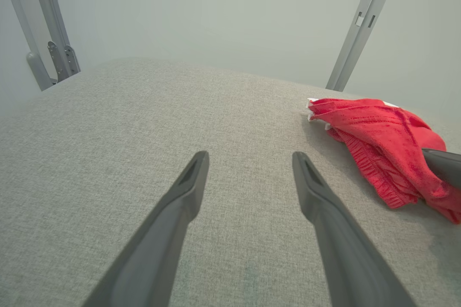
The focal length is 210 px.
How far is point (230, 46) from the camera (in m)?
0.698
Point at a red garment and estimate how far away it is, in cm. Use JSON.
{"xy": [385, 134], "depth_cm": 20.6}
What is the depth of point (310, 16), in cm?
61.9
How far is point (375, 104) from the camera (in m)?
0.230
